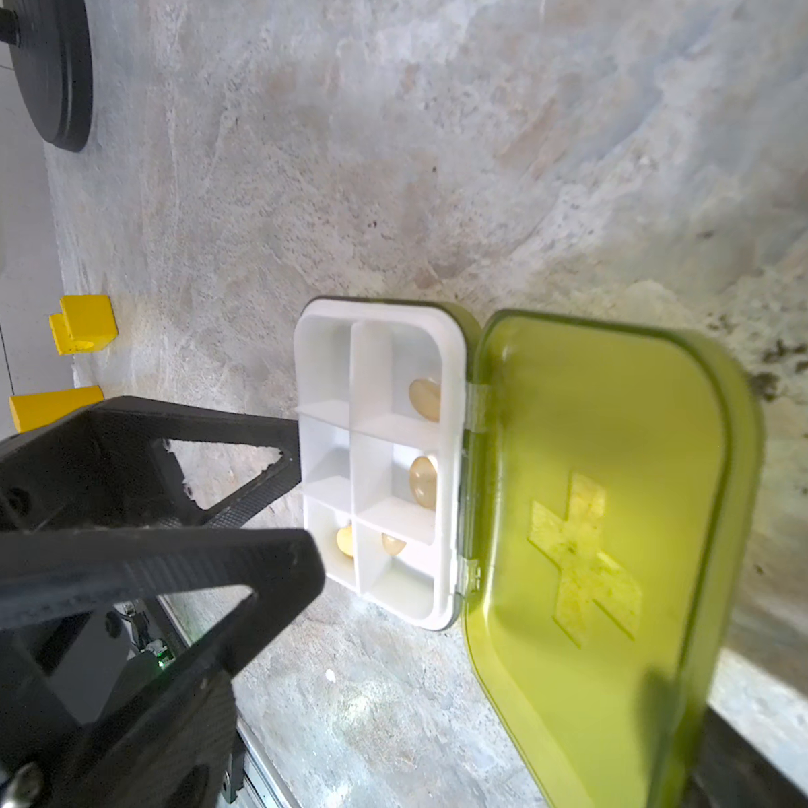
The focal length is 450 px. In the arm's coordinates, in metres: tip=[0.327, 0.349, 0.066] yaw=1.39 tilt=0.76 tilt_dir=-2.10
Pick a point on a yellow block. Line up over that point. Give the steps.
Yellow block: pixel (83, 329)
Where the gripper would land: (539, 591)
Offset right in the picture ~ -0.363 m
Offset up in the picture ~ 0.061 m
Picture right, in the arm's axes = (cos(yaw), sin(yaw)) = (cos(1.39), sin(1.39)) = (0.180, 0.984)
Picture up, in the arm's axes = (-sin(yaw), cos(yaw)) = (-0.984, 0.180)
Move = offset right * picture right + offset up * picture up = -0.363 * (0.180, 0.984) + 0.061 * (-0.984, 0.180) = (-0.125, -0.346) m
New position = tip + move = (0.327, 0.349) + (-0.125, -0.346) = (0.202, 0.003) m
Distance to move = sqrt((-0.125)**2 + (-0.346)**2) = 0.368 m
Already lined up (within 0.02 m)? 0.368 >= 0.02, so no
